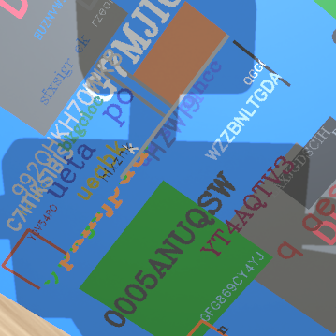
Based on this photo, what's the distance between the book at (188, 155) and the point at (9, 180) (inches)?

Roughly 2.4 in in a straight line.

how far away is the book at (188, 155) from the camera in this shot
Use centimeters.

The camera is 18.1 cm from the book at (188, 155).

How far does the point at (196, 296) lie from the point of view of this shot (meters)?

0.198 m.

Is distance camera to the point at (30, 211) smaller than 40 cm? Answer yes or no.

yes

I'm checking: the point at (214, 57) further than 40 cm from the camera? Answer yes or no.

no

